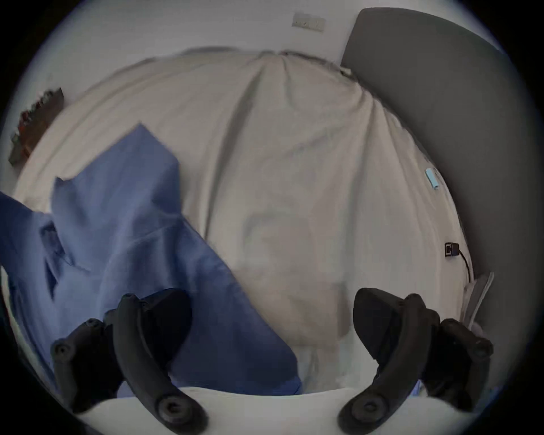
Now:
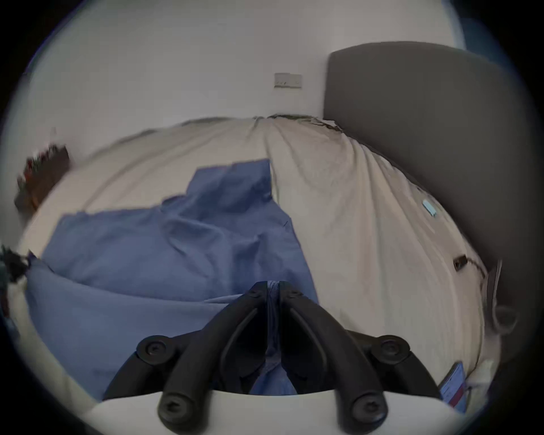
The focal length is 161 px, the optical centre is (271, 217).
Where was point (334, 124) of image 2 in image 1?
[350, 72]
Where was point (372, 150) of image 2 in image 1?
[385, 106]
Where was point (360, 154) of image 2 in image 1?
[368, 102]
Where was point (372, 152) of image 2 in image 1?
[384, 107]
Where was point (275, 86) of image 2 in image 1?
[293, 24]
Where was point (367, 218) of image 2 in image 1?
[353, 154]
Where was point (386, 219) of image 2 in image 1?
[376, 164]
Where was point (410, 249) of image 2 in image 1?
[398, 206]
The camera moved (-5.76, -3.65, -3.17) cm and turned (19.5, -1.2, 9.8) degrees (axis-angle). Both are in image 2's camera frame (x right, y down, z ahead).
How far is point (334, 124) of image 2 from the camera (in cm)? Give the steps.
Same point in image 1: (350, 72)
Lens distortion: too large to triangulate
Depth by eye ≈ 75.5 cm
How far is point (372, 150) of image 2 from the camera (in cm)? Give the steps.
Same point in image 1: (385, 106)
Lens distortion: too large to triangulate
Depth by eye ≈ 54.7 cm
